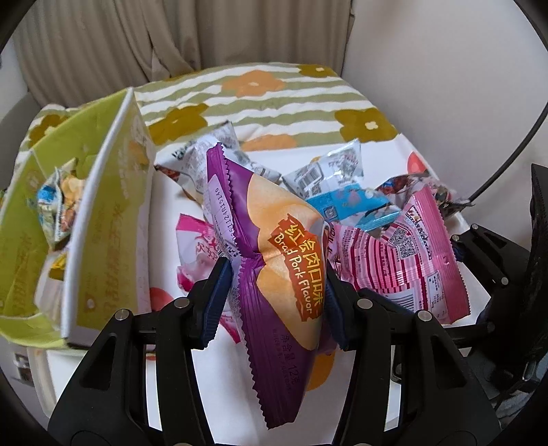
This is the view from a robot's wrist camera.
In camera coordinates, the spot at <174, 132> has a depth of 24.6 inches.
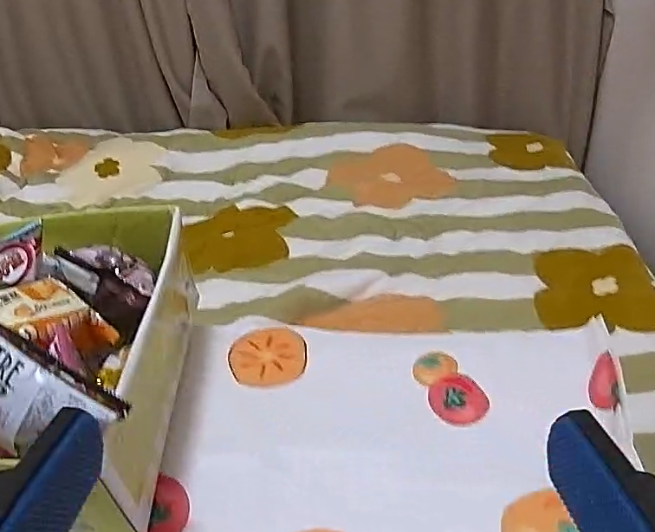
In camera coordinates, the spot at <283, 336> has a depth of 20.4 inches.
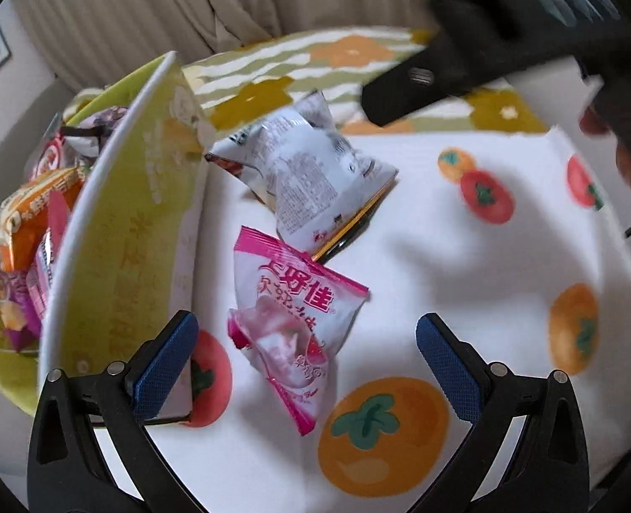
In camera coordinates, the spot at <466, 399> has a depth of 2.6 inches.
